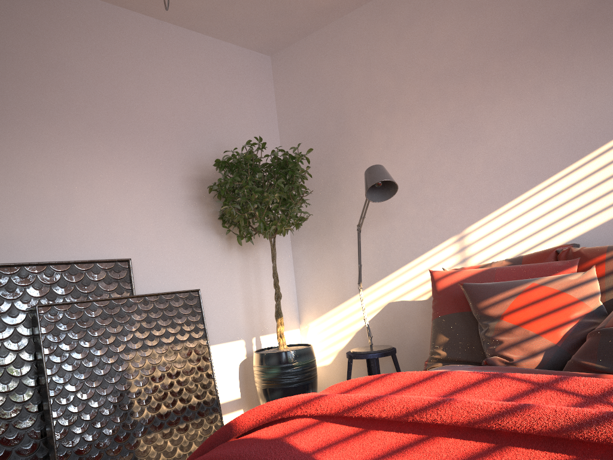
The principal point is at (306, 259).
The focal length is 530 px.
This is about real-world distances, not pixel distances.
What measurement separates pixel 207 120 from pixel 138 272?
1.28 meters

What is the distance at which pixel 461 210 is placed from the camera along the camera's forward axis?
3352mm

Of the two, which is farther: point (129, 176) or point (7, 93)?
point (129, 176)

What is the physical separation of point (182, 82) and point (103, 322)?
71.6 inches

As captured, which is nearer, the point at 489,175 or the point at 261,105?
the point at 489,175

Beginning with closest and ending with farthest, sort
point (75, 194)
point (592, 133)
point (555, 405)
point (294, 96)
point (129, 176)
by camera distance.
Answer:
point (555, 405) → point (592, 133) → point (75, 194) → point (129, 176) → point (294, 96)

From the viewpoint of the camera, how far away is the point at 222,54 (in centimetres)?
409

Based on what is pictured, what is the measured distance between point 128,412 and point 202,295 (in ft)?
3.25

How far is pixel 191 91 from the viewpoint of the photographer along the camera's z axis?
3831 millimetres

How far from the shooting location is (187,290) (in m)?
3.41

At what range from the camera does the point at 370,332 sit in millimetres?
3542

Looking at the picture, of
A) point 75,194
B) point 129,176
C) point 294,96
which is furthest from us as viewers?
point 294,96

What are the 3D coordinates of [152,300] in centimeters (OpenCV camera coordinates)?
(-94, 25, 323)

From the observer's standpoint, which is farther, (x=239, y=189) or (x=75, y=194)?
(x=239, y=189)

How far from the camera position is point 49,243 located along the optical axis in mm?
2984

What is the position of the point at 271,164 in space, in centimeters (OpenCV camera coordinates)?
(-24, -65, 366)

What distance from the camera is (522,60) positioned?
306cm

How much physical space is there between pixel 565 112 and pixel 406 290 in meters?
1.46

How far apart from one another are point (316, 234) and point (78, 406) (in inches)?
84.3

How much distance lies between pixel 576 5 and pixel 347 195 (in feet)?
6.01

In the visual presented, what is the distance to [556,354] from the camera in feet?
7.00

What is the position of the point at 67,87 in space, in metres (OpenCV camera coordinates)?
(-1.43, -1.03, 3.17)

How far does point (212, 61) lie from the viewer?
4.00 meters
